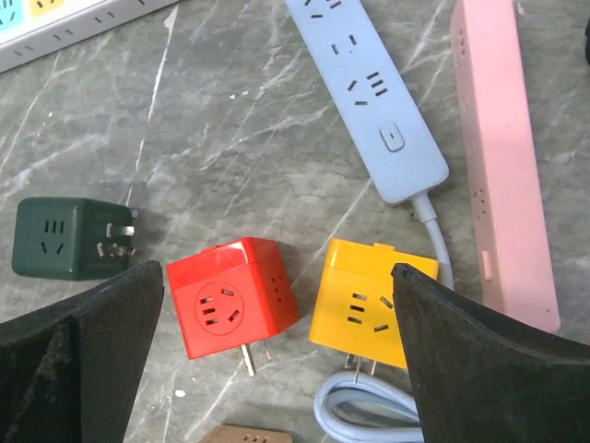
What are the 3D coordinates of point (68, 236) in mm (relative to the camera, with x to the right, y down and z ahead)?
(-151, 10, 264)

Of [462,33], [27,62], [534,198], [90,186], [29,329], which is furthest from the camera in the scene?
[27,62]

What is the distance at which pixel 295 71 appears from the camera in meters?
0.30

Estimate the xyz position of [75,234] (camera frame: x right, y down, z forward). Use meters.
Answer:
(-0.147, 0.009, 0.264)

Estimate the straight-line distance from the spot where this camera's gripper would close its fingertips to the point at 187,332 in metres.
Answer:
0.11

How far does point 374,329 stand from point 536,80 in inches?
7.58

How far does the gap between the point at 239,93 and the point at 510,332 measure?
0.27 meters

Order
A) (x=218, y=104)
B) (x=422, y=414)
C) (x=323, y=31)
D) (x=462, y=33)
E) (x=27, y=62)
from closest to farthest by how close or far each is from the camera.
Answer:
(x=422, y=414) < (x=462, y=33) < (x=323, y=31) < (x=218, y=104) < (x=27, y=62)

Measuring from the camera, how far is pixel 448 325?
9.4cm

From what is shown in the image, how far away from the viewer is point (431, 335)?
0.11 m

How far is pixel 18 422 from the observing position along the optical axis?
7.1 centimetres

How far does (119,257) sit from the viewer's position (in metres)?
0.30

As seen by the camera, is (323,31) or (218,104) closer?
(323,31)

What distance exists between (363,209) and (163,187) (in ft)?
0.52

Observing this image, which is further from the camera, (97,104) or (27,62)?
(27,62)

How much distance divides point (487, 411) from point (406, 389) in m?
0.20

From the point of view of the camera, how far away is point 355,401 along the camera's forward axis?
0.853 ft

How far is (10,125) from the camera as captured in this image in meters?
0.36

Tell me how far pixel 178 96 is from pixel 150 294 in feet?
0.75

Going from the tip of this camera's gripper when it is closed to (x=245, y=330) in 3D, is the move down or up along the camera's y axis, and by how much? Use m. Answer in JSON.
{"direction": "down", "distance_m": 0.044}

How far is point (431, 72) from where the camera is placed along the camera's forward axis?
273mm

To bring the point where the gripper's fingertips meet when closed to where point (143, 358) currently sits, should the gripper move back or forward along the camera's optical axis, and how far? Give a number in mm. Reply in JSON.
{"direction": "back", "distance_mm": 19}

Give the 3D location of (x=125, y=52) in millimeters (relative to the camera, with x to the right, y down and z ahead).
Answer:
(-144, -144, 335)

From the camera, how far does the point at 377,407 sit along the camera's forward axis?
26.4 cm

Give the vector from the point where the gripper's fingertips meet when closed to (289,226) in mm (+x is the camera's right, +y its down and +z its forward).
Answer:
(3, -14, 138)

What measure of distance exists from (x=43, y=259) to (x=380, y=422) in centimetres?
24.8

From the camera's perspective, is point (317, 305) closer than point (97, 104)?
Yes
